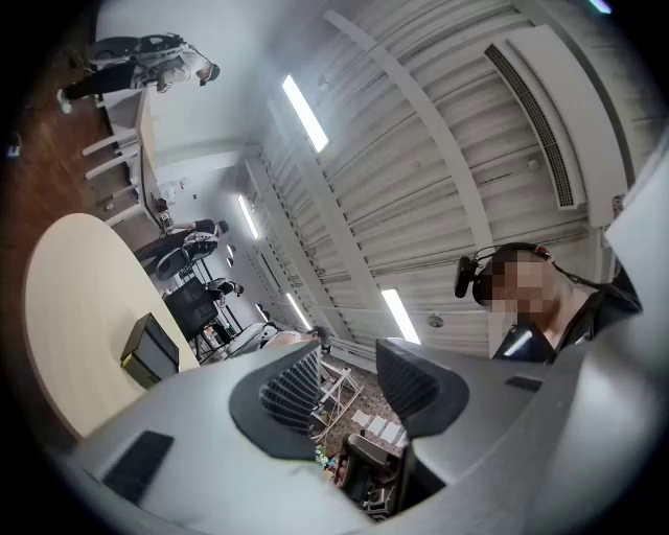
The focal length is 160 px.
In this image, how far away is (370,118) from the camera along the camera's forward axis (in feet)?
4.52

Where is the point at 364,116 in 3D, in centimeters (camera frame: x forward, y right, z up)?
(139.9, 21.4, 165.7)

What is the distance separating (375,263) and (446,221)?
117.0 cm

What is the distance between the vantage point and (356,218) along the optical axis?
2.19 m

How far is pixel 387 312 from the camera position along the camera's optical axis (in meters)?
2.59

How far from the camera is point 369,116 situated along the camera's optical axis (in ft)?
4.49

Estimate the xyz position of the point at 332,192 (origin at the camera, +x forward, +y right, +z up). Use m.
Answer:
(2.236, -0.185, 1.039)

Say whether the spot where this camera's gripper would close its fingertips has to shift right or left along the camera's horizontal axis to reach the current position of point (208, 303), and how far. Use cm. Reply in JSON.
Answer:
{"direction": "left", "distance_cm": 134.2}

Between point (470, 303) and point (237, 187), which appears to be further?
point (237, 187)

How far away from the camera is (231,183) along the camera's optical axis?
327.4 centimetres

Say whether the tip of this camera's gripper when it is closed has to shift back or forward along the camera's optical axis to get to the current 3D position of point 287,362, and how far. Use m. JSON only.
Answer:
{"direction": "back", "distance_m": 0.046}

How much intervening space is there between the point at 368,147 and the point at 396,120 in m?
0.45

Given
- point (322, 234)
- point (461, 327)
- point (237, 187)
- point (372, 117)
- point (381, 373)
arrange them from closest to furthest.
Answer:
1. point (381, 373)
2. point (372, 117)
3. point (461, 327)
4. point (322, 234)
5. point (237, 187)

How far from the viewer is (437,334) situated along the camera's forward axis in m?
2.10

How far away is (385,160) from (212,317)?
2458 mm

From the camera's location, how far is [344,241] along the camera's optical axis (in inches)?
90.20

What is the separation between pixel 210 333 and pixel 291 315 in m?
2.72

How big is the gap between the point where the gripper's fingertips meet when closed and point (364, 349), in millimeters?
3464

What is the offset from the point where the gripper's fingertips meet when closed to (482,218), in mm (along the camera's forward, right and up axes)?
(936, 1140, 415)

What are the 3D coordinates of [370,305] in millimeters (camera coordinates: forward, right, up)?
(2492, 413, -715)

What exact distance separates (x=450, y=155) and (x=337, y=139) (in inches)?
56.22

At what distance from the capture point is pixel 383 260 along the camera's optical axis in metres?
2.23

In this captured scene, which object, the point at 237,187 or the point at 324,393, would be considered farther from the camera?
the point at 237,187

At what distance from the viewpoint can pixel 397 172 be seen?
5.041 ft

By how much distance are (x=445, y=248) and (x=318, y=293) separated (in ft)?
8.86

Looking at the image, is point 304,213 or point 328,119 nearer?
point 328,119

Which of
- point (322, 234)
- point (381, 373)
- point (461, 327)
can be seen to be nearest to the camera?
point (381, 373)
